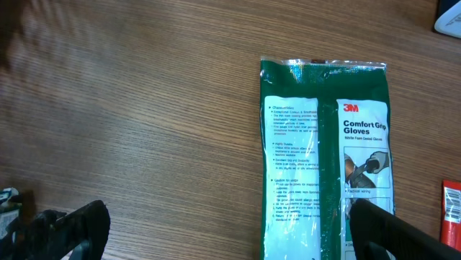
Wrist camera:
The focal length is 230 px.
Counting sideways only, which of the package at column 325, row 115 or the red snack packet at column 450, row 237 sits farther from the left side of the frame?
the red snack packet
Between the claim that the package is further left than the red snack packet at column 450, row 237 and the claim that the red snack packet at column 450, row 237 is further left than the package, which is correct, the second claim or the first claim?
the first claim
